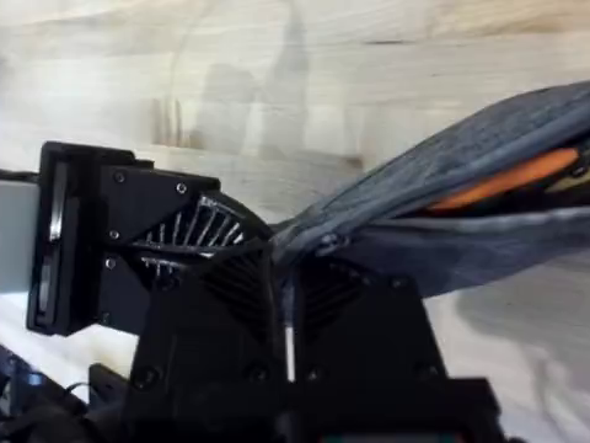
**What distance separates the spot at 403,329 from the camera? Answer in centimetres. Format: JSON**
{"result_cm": 14.2}

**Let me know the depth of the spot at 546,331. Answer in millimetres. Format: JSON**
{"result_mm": 286}

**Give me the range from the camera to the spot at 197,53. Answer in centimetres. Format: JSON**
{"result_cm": 42.2}

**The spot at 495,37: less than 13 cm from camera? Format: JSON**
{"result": false}

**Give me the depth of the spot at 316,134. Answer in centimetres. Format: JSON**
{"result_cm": 36.1}

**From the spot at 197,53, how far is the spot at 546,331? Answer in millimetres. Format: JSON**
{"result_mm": 364}

